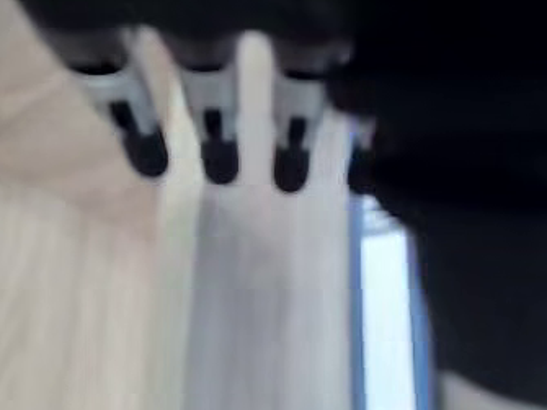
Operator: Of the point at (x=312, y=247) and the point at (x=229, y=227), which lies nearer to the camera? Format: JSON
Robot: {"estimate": "point at (x=229, y=227)"}
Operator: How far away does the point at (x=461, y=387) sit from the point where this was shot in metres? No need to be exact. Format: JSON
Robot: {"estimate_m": 0.07}
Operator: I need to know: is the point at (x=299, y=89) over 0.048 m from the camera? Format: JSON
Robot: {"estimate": true}
